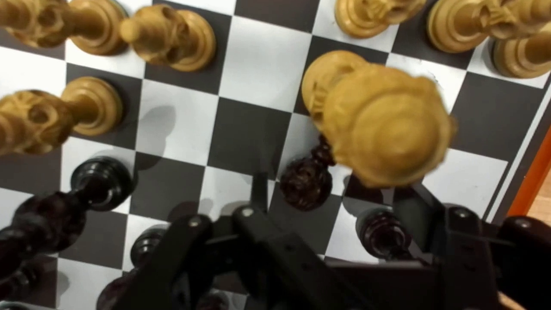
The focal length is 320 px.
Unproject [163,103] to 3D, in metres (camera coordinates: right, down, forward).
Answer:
(-0.060, -0.028, 0.167)

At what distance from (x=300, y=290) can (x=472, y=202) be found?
0.14 metres

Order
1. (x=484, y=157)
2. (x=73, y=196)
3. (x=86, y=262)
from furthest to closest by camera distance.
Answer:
(x=86, y=262) → (x=484, y=157) → (x=73, y=196)

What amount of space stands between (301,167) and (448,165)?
0.08m

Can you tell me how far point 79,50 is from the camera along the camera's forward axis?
0.526ft

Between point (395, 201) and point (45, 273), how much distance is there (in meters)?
0.22

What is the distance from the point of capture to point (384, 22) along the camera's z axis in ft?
0.37

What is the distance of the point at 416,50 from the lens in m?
0.15

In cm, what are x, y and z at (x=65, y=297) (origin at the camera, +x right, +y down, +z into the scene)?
(-13.6, 9.2, 20.4)

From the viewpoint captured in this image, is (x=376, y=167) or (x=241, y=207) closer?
(x=376, y=167)

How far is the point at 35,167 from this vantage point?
0.18 m

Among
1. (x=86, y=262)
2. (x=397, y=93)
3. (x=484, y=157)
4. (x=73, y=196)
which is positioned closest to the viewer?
(x=397, y=93)

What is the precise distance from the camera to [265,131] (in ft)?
0.56

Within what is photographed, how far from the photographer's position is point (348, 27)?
0.14m

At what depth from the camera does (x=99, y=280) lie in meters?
0.20

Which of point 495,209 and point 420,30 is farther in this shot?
point 495,209

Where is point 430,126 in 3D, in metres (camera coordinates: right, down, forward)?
(0.030, -0.006, 0.061)

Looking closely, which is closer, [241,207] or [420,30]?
[241,207]

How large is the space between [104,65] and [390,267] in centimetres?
16.1

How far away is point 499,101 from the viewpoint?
0.16m

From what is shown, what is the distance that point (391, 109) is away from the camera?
6.2cm

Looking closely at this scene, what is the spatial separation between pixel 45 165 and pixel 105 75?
0.07m

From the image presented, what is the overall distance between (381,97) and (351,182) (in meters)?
0.12
